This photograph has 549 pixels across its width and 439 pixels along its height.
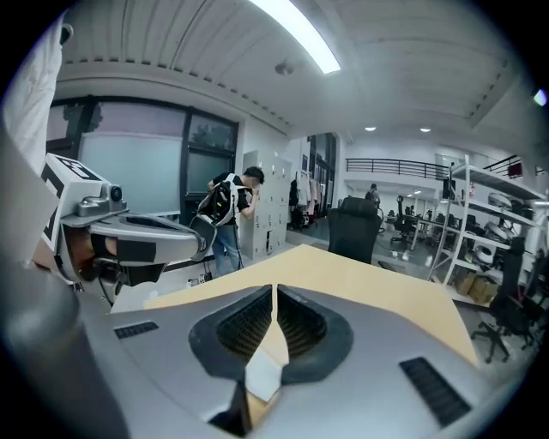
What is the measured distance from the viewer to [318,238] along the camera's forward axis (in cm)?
276.9

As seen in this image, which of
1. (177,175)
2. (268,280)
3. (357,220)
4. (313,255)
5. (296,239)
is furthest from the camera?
(296,239)

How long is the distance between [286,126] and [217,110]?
5.202 ft

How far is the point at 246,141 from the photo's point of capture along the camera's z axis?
6.742 ft

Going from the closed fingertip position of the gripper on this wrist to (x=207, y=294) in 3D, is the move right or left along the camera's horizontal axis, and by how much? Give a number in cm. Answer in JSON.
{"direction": "left", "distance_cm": 24.0}

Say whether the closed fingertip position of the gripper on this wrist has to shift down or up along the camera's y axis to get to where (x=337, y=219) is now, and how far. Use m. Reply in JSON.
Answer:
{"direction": "up", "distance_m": 0.069}

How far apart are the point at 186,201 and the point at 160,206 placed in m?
0.405

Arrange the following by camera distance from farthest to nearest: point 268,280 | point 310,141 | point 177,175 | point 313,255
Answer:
point 310,141, point 177,175, point 313,255, point 268,280

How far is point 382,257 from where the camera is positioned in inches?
73.49

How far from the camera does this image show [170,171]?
1.562 m

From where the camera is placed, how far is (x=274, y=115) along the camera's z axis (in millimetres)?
2219

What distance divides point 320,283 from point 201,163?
91.21 inches

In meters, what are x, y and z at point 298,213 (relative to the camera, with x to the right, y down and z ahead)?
(0.626, -0.197, 3.269)

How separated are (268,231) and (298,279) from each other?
5.726ft

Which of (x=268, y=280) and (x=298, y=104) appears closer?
(x=268, y=280)

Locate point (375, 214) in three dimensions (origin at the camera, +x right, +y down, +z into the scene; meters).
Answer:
(0.925, -0.063, 1.014)

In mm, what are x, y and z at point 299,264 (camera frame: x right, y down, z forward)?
(141, 240, 697)

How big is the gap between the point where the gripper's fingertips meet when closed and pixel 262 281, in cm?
46.7

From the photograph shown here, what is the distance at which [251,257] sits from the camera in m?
2.177

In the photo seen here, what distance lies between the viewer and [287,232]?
10.332 ft

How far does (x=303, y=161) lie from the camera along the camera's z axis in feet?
11.321

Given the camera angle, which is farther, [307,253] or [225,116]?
[225,116]

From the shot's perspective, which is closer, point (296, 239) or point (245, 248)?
point (245, 248)

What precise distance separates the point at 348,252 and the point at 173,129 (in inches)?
110.44

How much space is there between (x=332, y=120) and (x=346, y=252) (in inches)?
98.20

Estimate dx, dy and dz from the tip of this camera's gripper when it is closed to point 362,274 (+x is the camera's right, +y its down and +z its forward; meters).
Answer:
(0.482, 0.234, 0.486)

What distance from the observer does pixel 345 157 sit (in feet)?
16.461
